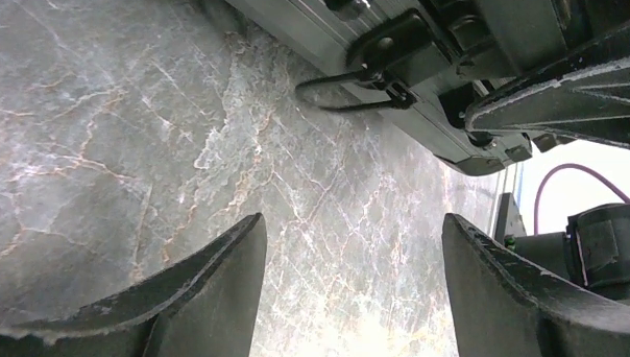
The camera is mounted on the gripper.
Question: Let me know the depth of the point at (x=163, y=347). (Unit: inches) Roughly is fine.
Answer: roughly 3 inches

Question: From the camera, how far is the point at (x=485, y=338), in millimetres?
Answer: roughly 97 millimetres

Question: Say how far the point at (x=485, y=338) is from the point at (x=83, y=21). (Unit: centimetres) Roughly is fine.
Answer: roughly 15 centimetres

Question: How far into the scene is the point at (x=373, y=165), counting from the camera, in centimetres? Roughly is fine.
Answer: roughly 29 centimetres

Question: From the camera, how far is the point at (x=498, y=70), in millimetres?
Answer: roughly 163 millimetres

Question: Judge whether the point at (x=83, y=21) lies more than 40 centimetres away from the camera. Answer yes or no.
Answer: no

